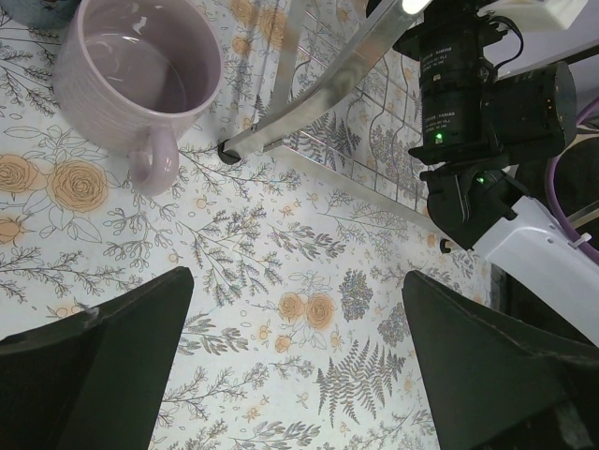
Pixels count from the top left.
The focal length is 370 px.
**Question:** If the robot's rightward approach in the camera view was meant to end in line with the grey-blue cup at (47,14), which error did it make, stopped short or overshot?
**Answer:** overshot

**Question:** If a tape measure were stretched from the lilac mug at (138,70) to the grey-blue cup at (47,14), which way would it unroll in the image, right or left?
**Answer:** left

